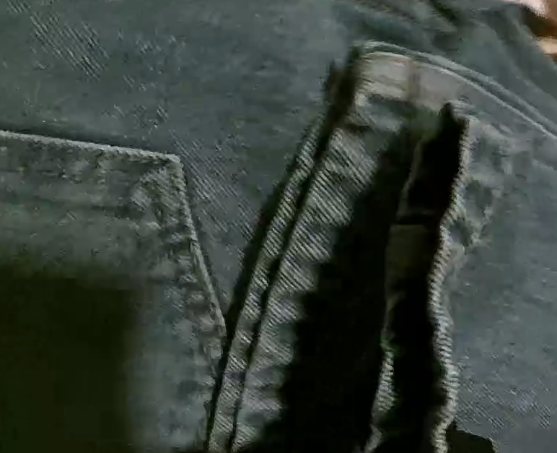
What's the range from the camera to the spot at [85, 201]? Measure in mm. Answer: It's about 104 millimetres away.
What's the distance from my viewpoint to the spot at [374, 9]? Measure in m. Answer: 0.112 metres from the camera.
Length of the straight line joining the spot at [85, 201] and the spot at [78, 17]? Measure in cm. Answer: Around 4.9 centimetres.
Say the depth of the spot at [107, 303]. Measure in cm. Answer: About 10.4 centimetres from the camera.
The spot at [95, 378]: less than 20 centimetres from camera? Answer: yes
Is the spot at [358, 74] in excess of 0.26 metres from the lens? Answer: no
